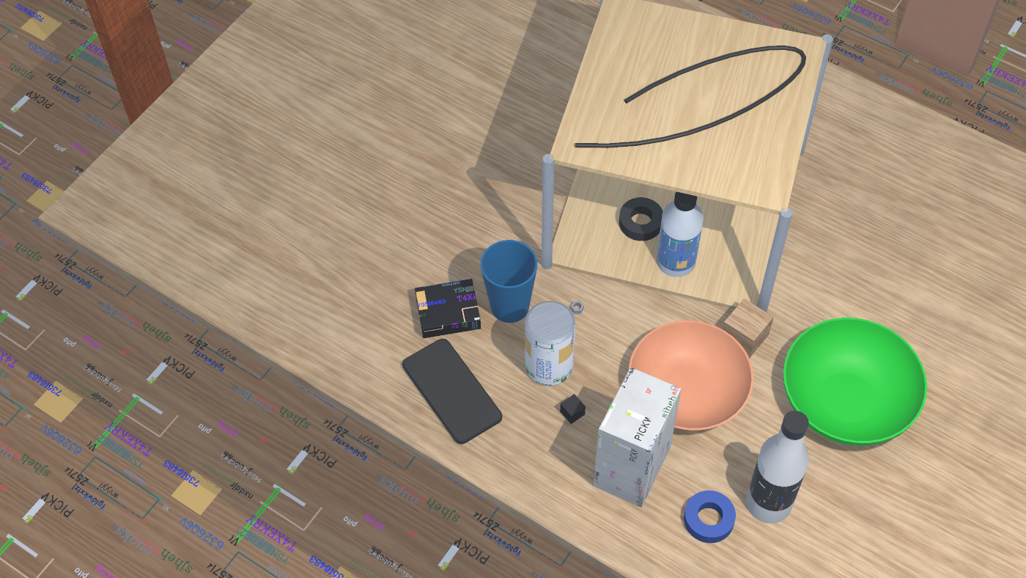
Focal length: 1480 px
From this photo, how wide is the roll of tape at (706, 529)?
0.06 m
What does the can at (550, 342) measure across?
0.06 m
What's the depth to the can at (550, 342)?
1.93 m
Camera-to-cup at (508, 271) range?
2.07 m
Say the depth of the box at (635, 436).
1.80 m
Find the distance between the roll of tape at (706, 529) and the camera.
1.89 m
